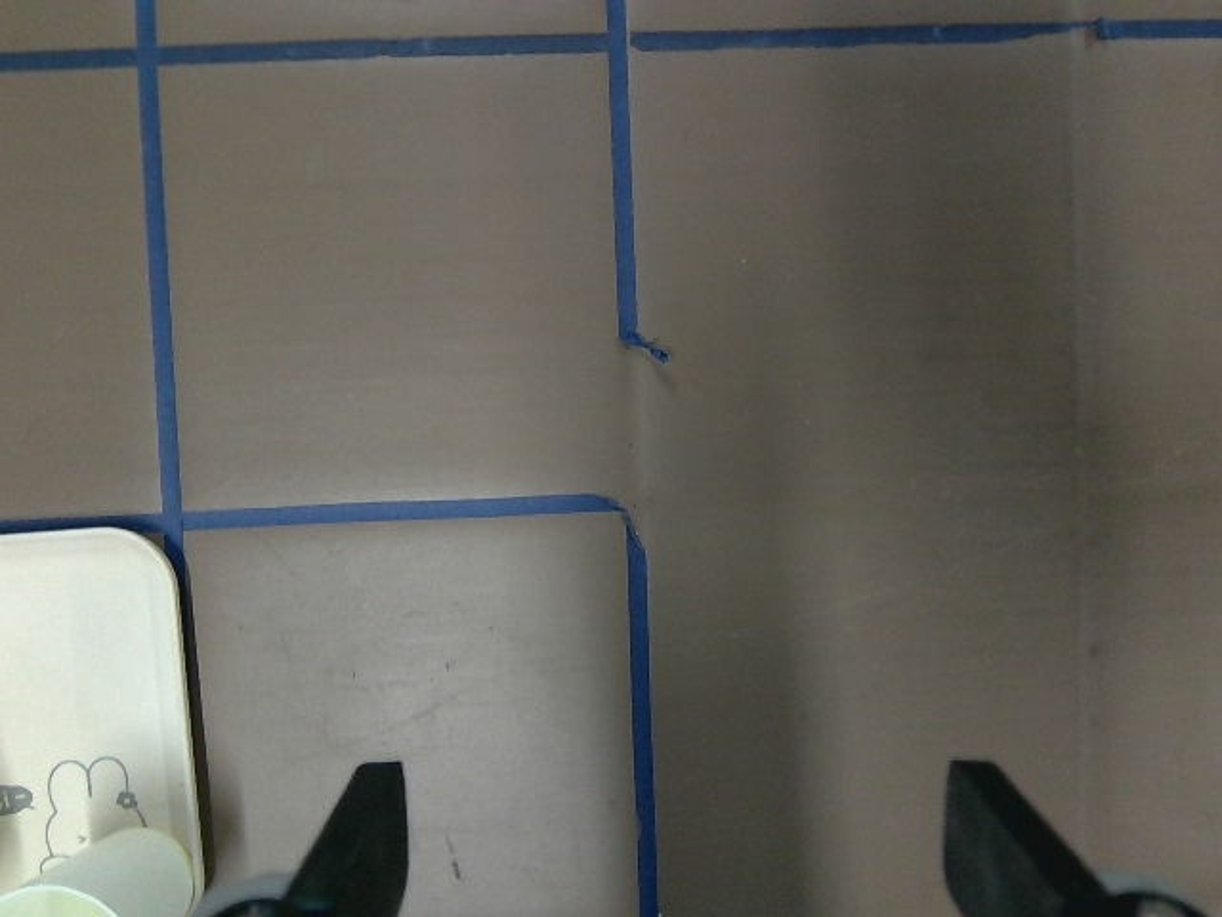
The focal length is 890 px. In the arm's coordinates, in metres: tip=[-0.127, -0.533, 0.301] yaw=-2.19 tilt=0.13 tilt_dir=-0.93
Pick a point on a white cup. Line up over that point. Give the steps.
White cup: pixel (134, 874)
Spot straight below the gripper: (622, 575)
Offset right in the image ~ -0.235 m
Offset up in the image ~ -0.131 m
Image right, in the arm's axes = (cos(yaw), sin(yaw)) = (cos(-2.19), sin(-2.19)) = (-0.580, -0.814)
Image up, in the arm's axes = (-sin(yaw), cos(yaw)) = (0.814, -0.580)
Move = offset right * image right + offset up * image up = -0.235 * (-0.580, -0.814) + (-0.131) * (0.814, -0.580) = (0.030, 0.267) m
Goal = tip + move = (-0.127, -0.533) + (0.030, 0.267) = (-0.097, -0.266) m
Distance to move = sqrt(0.030**2 + 0.267**2) = 0.269 m
Lined up before moving (within 0.02 m)? 0.269 >= 0.02, so no
